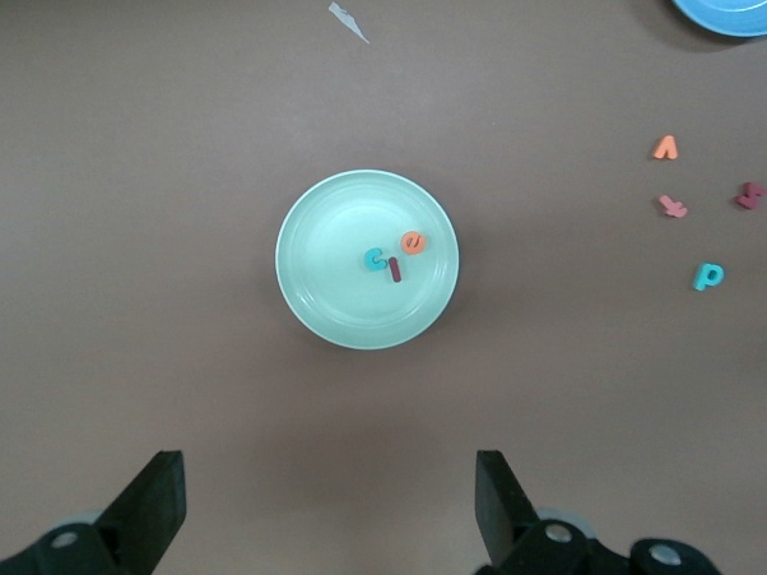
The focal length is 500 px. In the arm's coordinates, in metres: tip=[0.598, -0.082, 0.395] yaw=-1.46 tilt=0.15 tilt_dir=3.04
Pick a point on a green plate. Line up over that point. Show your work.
Green plate: pixel (335, 283)
Where the gripper would land: (365, 245)
Error right in the image ≈ -0.034 m
Error up in the image ≈ -0.043 m
Image right, in the arm's axes = (cos(yaw), sin(yaw)) = (cos(-1.46), sin(-1.46)) = (0.111, -0.994)
Image up, in the arm's axes = (-sin(yaw), cos(yaw)) = (0.994, 0.111)
Move = error right × image right + error up × image up = -0.034 × (0.111, -0.994) + (-0.043) × (0.994, 0.111) = (-0.047, 0.029) m
Target = tip + move = (0.598, -0.082) + (-0.047, 0.029) = (0.551, -0.053) m
Length of the move = √((-0.047)² + 0.029²) = 0.055 m
Lined up before moving (within 0.02 m)? 0.055 ≥ 0.02, so no
